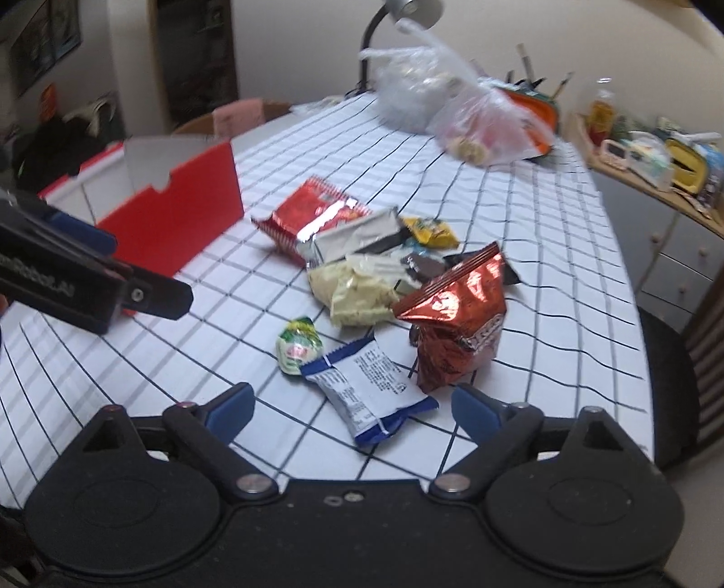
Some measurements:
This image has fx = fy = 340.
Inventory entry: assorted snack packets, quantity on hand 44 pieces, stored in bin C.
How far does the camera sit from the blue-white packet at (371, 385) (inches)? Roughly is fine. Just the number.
9
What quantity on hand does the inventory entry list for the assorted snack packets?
44 pieces
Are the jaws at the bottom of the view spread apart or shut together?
Open, spread apart
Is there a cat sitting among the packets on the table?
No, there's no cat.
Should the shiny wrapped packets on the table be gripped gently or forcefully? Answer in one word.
Gently
